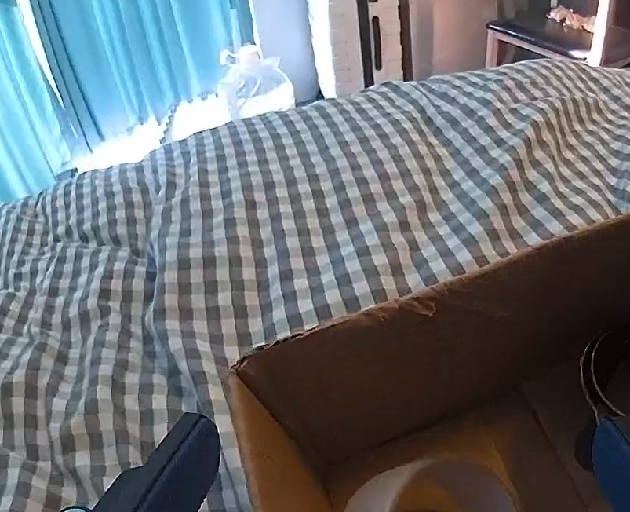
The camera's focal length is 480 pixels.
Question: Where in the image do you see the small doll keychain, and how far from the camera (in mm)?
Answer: I can't spot any small doll keychain.

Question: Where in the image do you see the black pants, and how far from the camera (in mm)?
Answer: This photo doesn't show any black pants.

